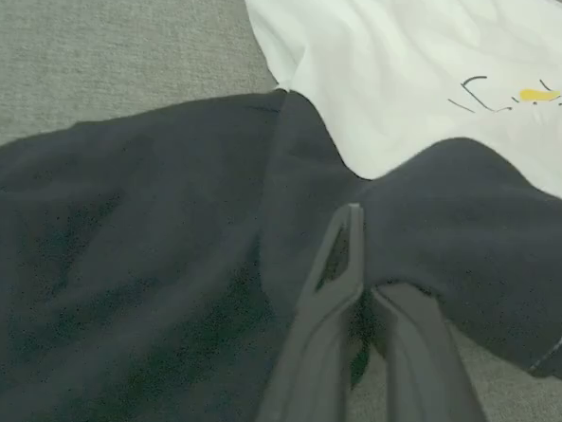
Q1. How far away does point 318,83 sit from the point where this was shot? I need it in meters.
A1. 0.205 meters

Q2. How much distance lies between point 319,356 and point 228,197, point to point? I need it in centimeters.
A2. 11.4 centimeters

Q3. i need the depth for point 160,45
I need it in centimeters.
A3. 21.1 centimeters

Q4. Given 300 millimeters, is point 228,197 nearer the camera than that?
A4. yep

